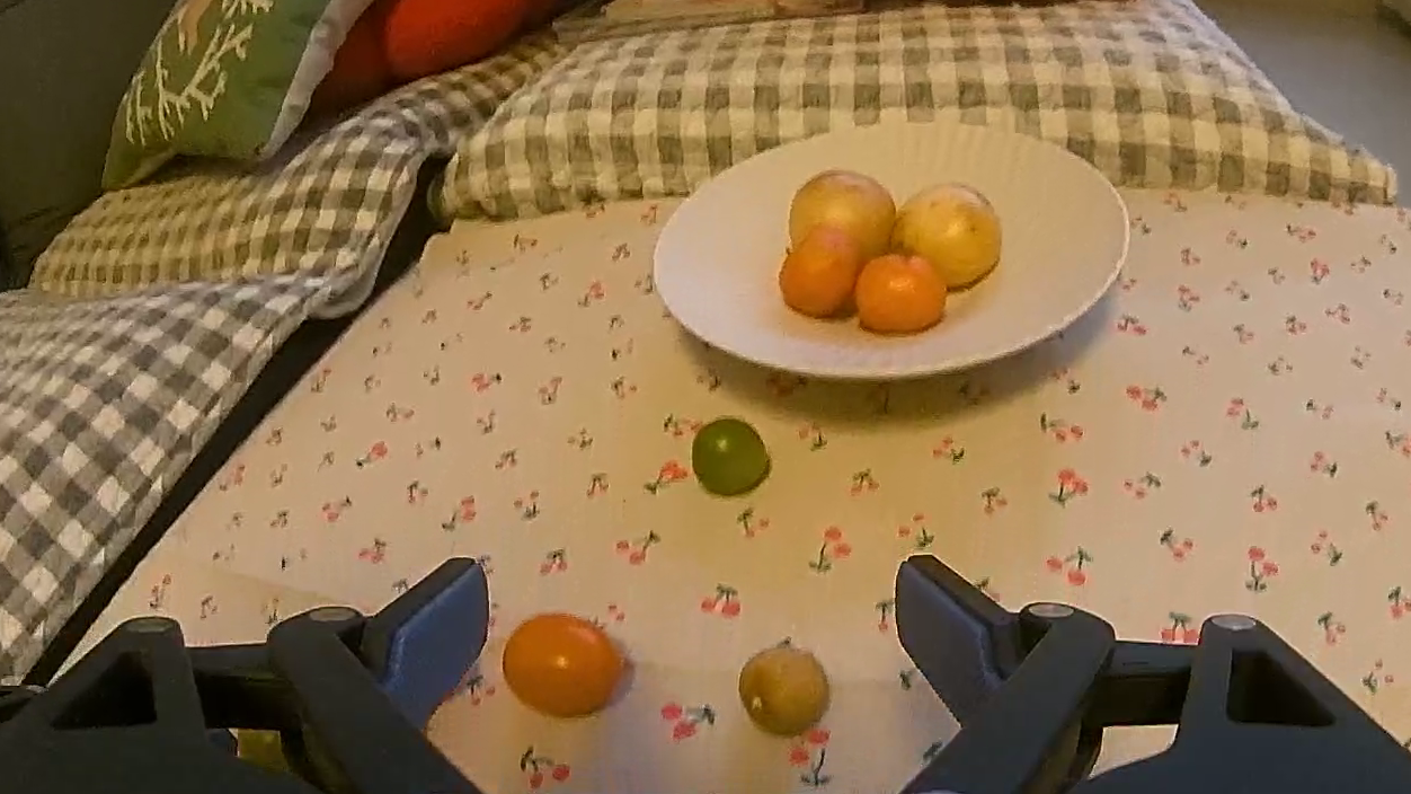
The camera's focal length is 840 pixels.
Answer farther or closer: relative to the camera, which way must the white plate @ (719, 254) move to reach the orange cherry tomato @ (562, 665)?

closer

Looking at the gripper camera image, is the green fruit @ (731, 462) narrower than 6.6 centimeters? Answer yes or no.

yes

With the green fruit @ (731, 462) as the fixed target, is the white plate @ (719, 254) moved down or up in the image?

down

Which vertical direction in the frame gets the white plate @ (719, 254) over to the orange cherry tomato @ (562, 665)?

down

